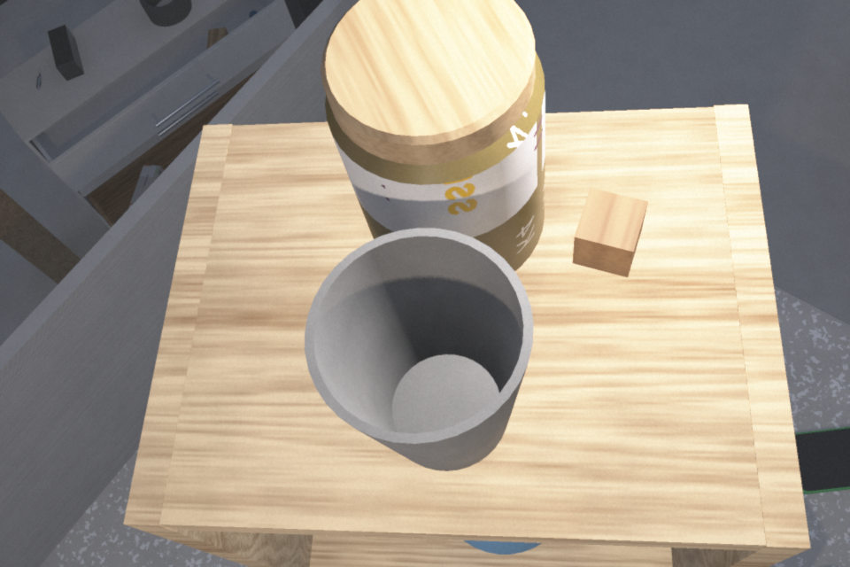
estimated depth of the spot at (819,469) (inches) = 37.3
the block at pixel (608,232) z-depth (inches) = 12.7
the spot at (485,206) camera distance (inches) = 11.1
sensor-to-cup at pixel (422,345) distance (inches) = 12.7
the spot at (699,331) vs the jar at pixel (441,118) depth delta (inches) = 3.0
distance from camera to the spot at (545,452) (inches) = 12.3
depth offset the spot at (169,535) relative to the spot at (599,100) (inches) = -74.6
